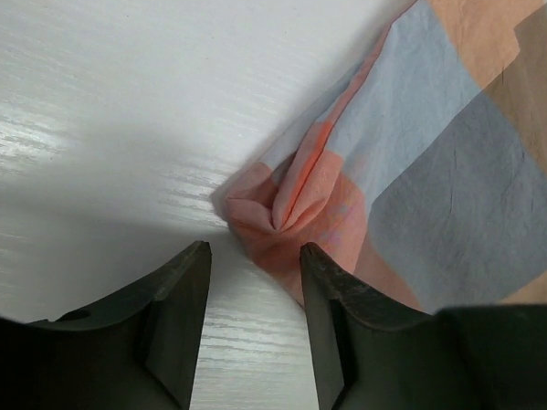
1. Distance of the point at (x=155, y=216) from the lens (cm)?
13 centimetres.
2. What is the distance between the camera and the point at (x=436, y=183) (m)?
0.19 metres.
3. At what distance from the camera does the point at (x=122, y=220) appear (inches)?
5 inches.
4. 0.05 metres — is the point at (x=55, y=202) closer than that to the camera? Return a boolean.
False
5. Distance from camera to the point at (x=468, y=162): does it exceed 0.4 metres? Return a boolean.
False
